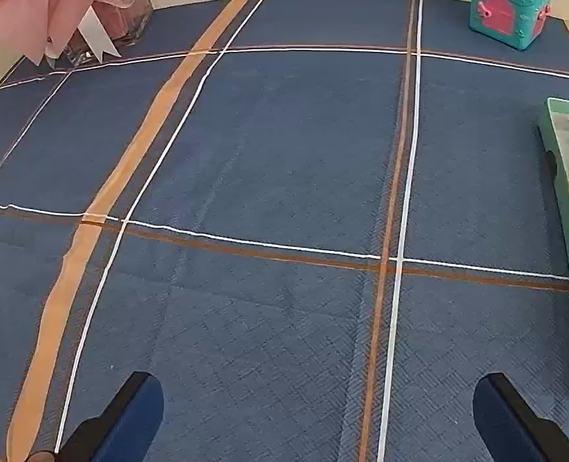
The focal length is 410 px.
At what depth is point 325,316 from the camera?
230mm

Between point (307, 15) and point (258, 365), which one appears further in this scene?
point (307, 15)

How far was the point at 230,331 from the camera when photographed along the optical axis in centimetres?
23.2

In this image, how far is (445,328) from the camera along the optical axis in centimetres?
21.3

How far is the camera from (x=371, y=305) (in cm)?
22.9

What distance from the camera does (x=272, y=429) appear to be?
0.197 m

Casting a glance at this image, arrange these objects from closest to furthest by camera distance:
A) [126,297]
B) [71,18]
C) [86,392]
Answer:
[86,392]
[126,297]
[71,18]

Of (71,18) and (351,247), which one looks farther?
(71,18)

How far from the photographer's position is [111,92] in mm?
403

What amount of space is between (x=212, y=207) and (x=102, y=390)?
0.145 m

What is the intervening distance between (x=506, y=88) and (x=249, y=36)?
271 mm

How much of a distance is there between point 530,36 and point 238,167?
338 mm

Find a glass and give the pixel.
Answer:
(135, 18)

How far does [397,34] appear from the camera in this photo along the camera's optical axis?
0.382 m

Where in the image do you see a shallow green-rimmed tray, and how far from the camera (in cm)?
(561, 180), 24.1 cm

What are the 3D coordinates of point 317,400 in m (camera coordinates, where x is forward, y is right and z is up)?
(0.202, 0.017, -0.089)

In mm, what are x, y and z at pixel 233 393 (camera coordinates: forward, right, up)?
(211, -29, -88)

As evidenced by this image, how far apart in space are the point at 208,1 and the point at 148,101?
0.233 metres

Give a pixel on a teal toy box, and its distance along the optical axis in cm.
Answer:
(511, 0), 32.2 cm

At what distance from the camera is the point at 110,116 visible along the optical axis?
1.232 feet
